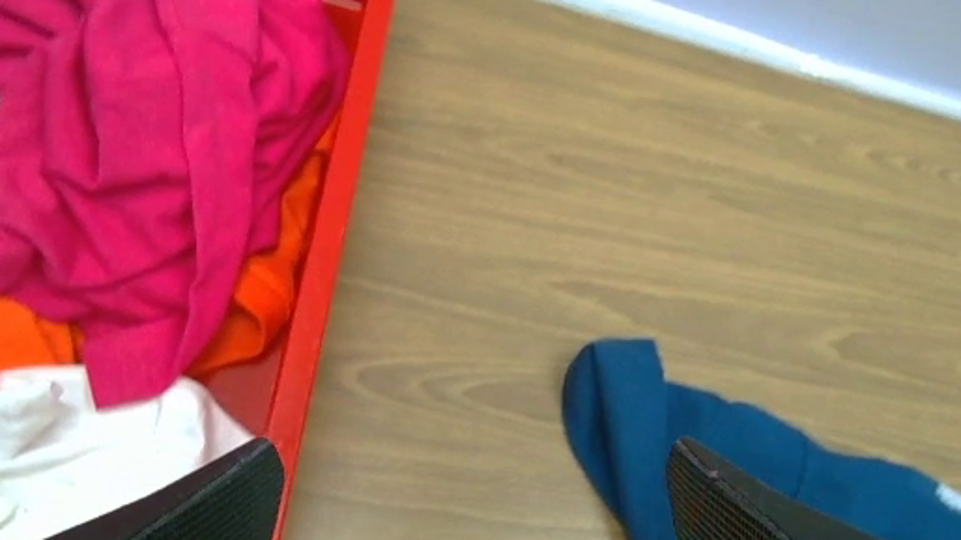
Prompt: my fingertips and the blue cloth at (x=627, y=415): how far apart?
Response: 245mm.

